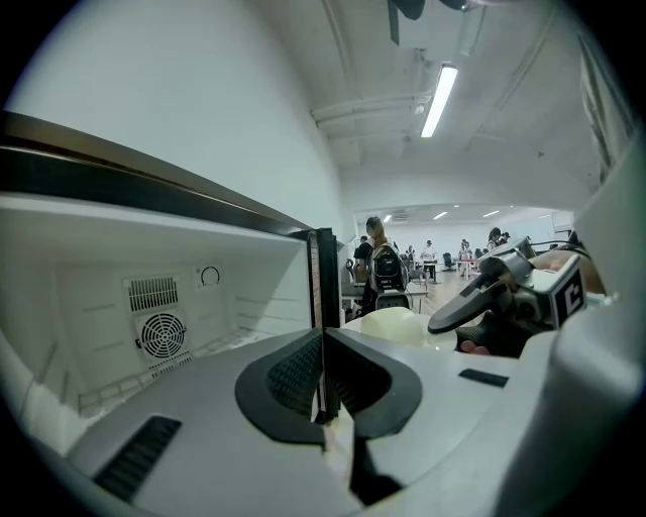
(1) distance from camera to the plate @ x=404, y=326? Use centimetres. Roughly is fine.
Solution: 15 cm.
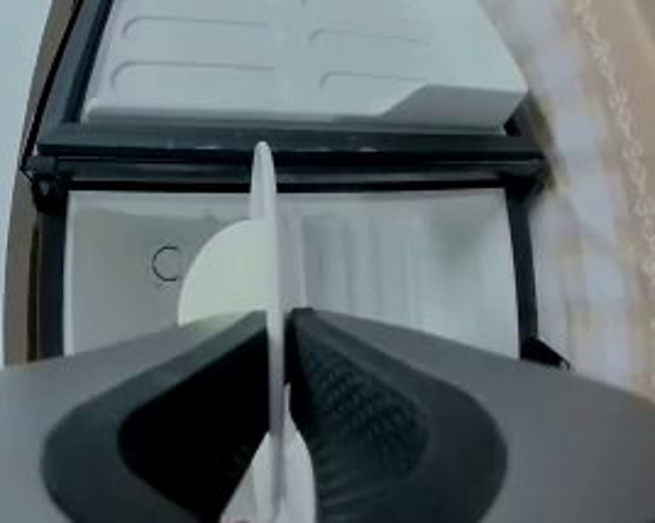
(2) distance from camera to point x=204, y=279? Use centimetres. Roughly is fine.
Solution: 14 cm.
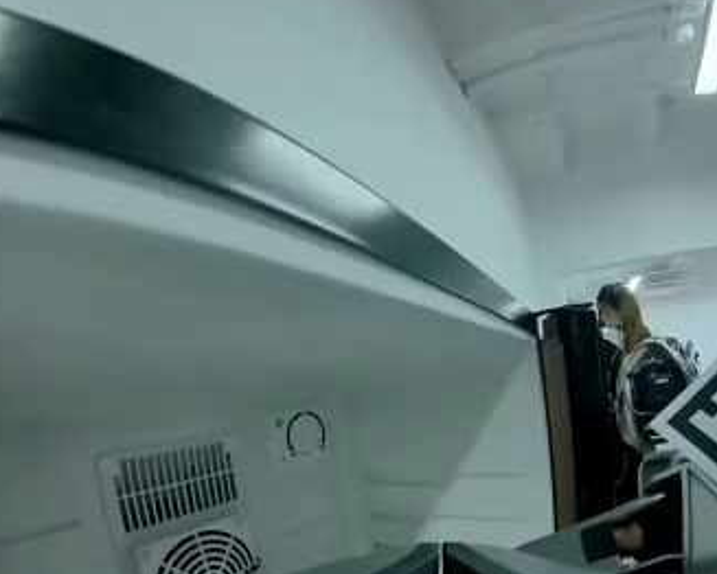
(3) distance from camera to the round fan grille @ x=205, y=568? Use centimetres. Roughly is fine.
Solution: 17 cm.
